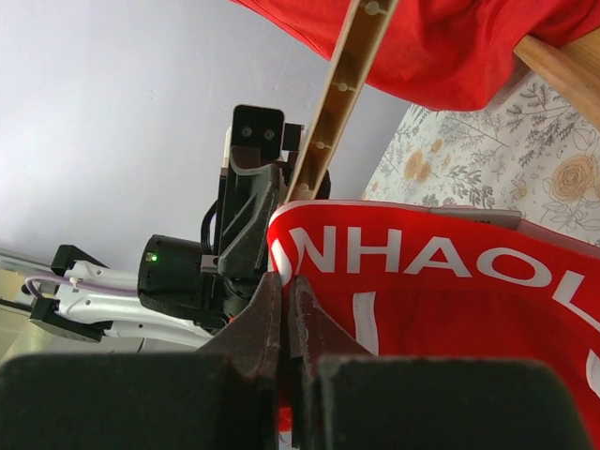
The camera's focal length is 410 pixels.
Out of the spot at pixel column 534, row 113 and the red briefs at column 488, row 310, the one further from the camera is the spot at pixel column 534, row 113.
